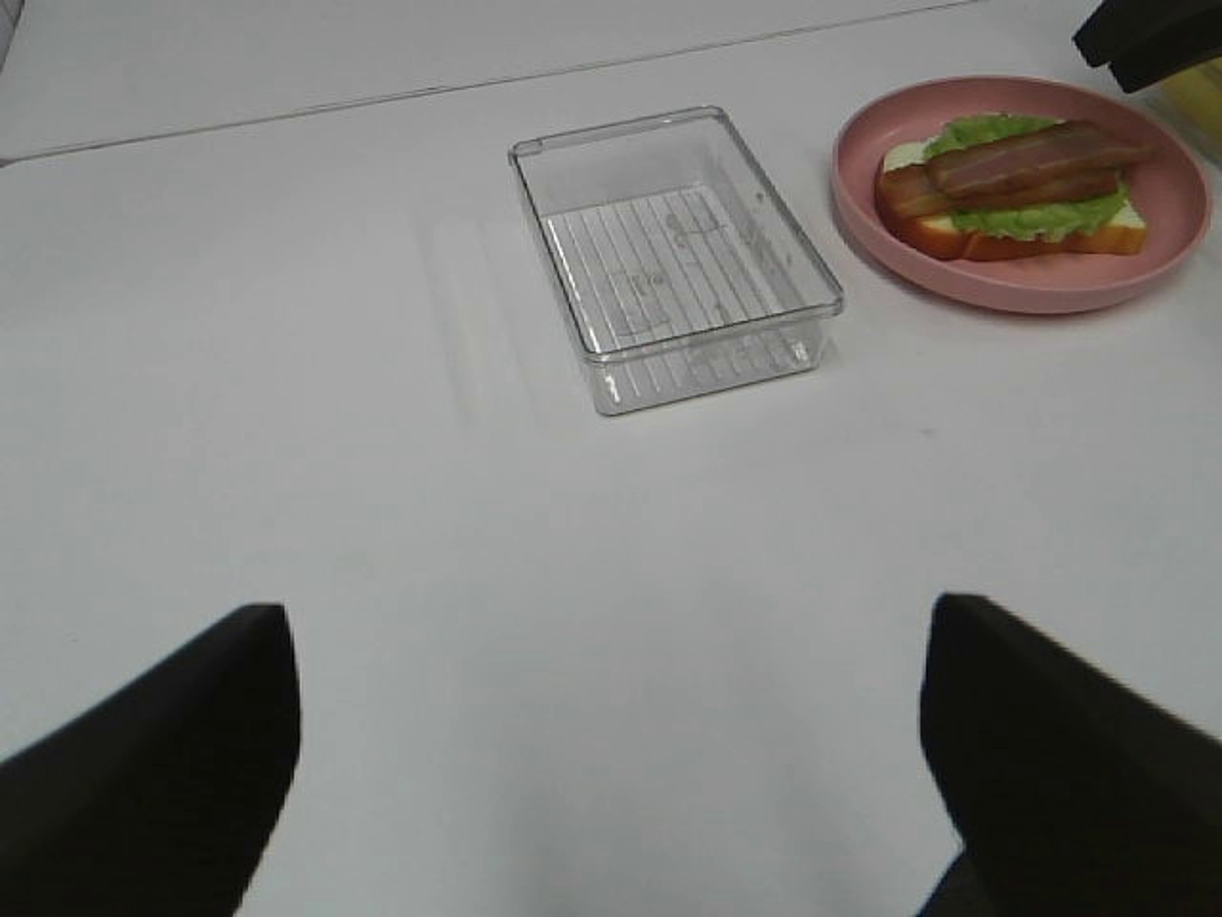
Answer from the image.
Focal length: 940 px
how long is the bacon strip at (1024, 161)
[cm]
11.1 cm
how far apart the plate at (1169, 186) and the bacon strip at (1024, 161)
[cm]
9.5 cm
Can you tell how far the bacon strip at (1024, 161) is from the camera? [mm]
538 mm
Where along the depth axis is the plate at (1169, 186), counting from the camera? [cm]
55.7 cm
